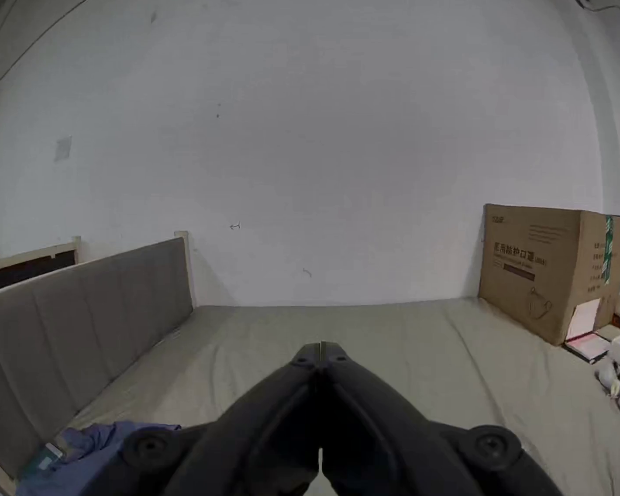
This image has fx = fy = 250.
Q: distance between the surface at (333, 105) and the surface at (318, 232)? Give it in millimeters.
About 593 mm
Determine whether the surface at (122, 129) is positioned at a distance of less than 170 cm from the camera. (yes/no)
Yes
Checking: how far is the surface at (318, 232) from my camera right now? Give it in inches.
About 43.9 in
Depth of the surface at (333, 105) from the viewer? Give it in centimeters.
About 101.3 cm
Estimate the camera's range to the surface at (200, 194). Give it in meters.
About 1.106 m
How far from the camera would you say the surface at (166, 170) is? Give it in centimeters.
About 109.1 cm
